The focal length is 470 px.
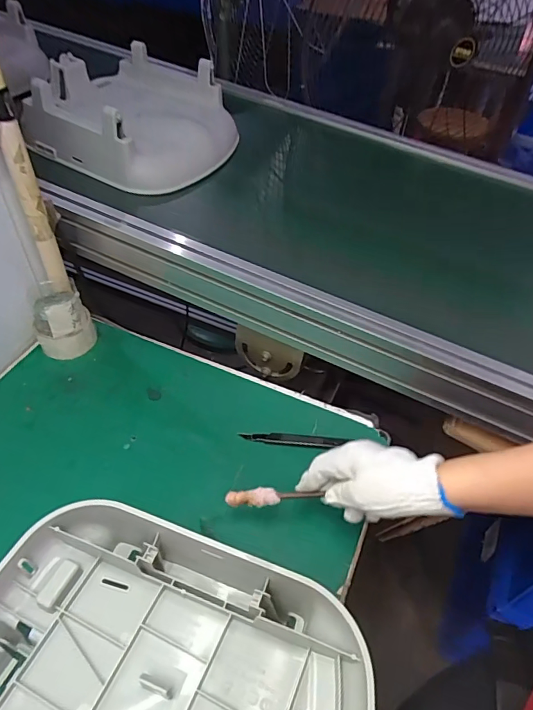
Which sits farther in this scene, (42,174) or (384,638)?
(384,638)

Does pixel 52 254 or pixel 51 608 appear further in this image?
pixel 52 254

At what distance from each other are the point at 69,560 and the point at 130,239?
411mm

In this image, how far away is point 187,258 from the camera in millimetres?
636

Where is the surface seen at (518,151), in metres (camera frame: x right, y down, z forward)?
(0.871, -0.702, 1.626)

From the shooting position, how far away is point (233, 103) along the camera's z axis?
0.932m

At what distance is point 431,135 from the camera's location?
5.689 ft

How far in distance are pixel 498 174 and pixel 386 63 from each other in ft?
1.227

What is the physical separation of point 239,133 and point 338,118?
22.4cm

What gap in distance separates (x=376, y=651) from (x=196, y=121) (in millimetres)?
1319

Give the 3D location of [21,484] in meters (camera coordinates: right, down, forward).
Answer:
(-0.311, 0.165, 0.598)

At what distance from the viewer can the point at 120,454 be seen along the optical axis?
0.603 m

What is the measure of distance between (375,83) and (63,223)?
2.751ft

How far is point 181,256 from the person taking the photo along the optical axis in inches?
25.11

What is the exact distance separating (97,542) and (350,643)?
254 mm

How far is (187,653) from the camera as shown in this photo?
399 mm

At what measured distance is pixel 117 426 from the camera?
2.064ft

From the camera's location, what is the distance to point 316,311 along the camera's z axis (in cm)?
60.9

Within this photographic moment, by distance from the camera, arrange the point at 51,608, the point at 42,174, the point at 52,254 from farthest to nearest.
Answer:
the point at 42,174, the point at 52,254, the point at 51,608

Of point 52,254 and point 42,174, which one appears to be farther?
point 42,174

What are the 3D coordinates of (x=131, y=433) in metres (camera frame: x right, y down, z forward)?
(-0.177, 0.104, 0.621)

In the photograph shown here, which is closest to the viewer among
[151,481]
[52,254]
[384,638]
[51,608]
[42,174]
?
[51,608]

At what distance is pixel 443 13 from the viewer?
0.962 meters
